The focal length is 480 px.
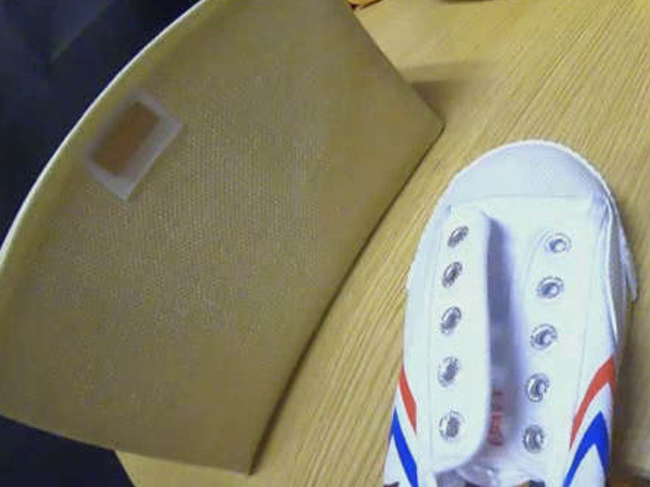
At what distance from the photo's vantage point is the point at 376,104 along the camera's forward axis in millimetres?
253

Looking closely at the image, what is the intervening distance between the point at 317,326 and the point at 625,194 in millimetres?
176

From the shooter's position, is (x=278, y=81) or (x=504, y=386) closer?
(x=504, y=386)

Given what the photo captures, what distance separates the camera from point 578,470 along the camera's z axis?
0.103 metres

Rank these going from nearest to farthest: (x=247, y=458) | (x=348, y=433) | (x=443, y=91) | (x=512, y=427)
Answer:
1. (x=512, y=427)
2. (x=348, y=433)
3. (x=247, y=458)
4. (x=443, y=91)

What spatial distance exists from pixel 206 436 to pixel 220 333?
0.061 metres

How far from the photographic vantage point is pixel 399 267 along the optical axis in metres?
0.245

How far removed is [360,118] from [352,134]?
0.42 inches

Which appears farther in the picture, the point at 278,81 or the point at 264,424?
the point at 264,424

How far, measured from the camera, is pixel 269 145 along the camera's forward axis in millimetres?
224

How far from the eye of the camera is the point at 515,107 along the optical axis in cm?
26.4

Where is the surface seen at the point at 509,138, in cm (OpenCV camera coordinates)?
(9.8, -6.9, 25.0)

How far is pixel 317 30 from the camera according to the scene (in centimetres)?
21.8

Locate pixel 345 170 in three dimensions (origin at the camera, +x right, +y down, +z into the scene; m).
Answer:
(0.009, -0.043, 0.254)

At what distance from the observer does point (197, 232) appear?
0.696 ft

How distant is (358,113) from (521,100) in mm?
103

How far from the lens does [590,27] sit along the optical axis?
0.272 meters

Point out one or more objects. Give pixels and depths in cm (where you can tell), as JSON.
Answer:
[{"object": "white canvas shoe", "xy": [511, 336]}, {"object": "small label window", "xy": [131, 144]}, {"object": "beige fabric storage box", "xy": [201, 219], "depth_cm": 21.2}]
